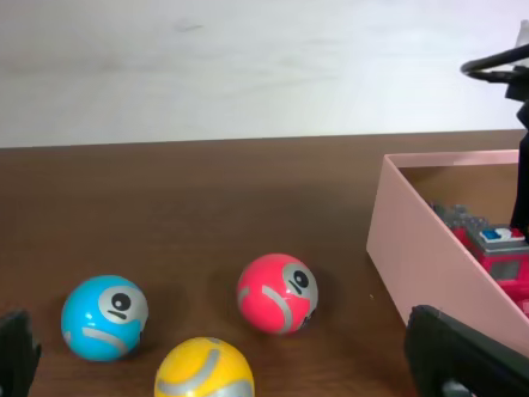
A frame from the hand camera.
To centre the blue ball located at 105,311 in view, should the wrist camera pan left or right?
left
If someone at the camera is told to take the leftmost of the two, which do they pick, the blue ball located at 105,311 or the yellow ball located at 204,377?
the blue ball
